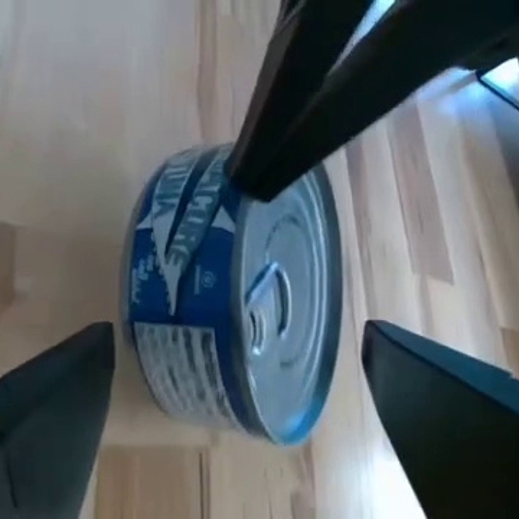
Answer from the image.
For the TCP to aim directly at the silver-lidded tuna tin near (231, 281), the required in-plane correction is 0.4 centimeters left and 1.8 centimeters up.
